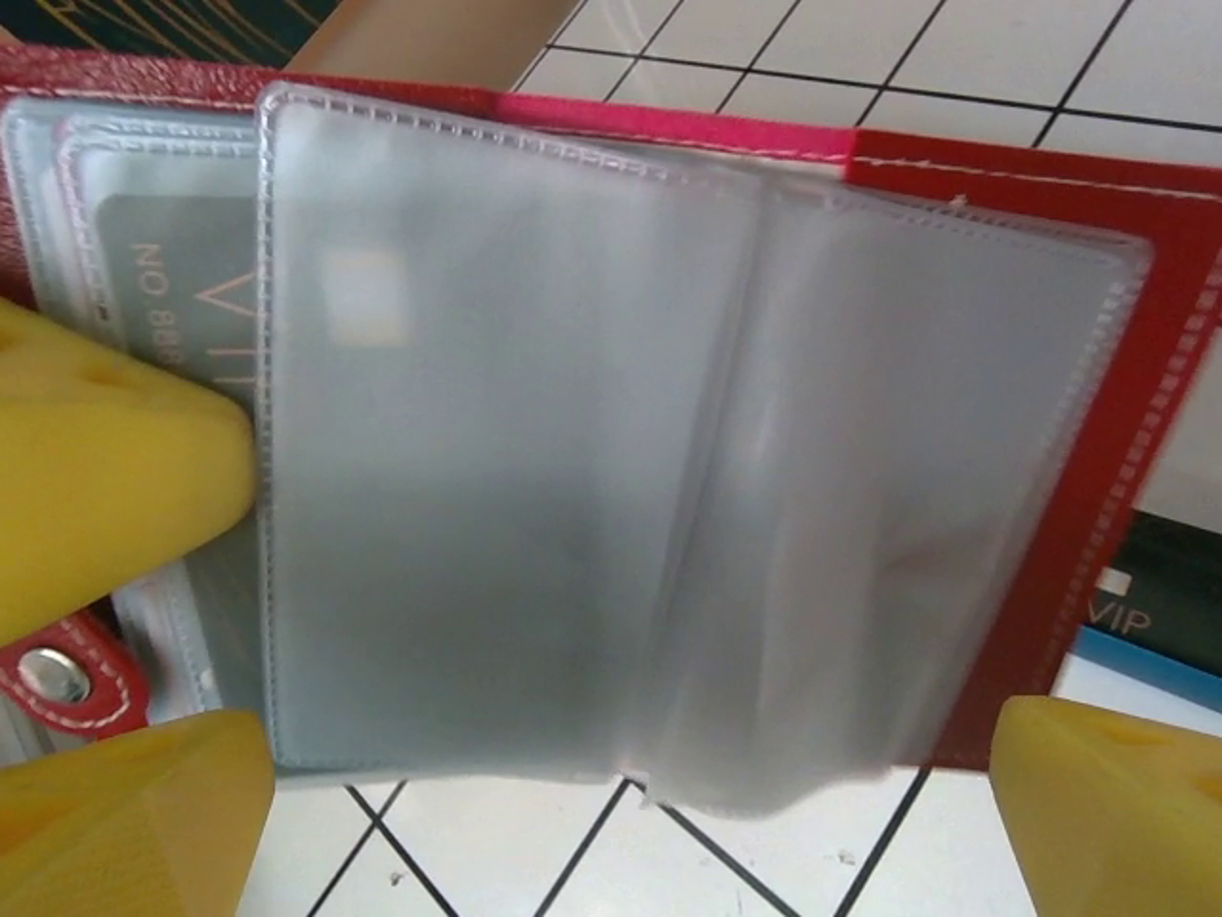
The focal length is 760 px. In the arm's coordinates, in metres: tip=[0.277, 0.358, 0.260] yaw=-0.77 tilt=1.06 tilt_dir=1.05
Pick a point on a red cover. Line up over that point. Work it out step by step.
Red cover: at (1165, 205)
Going straight down, the gripper lands at: (696, 776)
Error right in the image ≈ 0.074 m
Error up in the image ≈ 0.054 m
Image right, in the arm's axes = (cos(yaw), sin(yaw)) = (cos(-0.77), sin(-0.77)) = (0.718, -0.696)
Image up, in the arm's axes = (-sin(yaw), cos(yaw)) = (0.696, 0.718)
Move = error right * image right + error up * image up = 0.074 * (0.718, -0.696) + 0.054 * (0.696, 0.718) = (0.091, -0.013) m
New position = tip + move = (0.277, 0.358) + (0.091, -0.013) = (0.368, 0.345) m
Distance to move = sqrt(0.091^2 + (-0.013)^2) = 0.092 m
Already lined up (within 0.02 m)? 0.092 >= 0.02, so no
